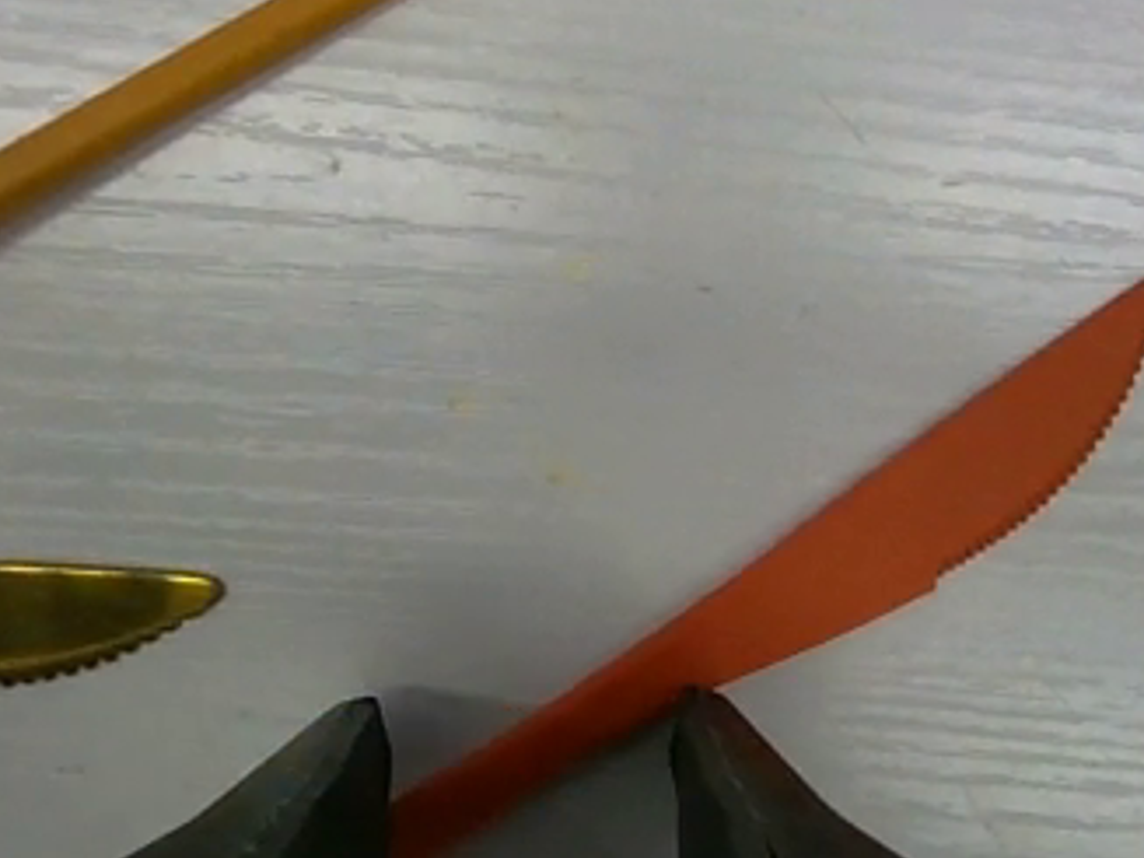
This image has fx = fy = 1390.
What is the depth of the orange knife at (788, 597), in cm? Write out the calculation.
Actual size ≈ 1.1 cm
Endpoints: (760, 557), (820, 643)
Size in the image = sqrt((820 - 760)^2 + (643 - 557)^2) = 105 px
Depth = focal length * actual size / size in the image = 1390 * 1.1 / 105 = 14.6 cm
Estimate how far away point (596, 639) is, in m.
0.148
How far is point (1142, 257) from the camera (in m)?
0.138
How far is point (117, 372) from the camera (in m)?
0.145
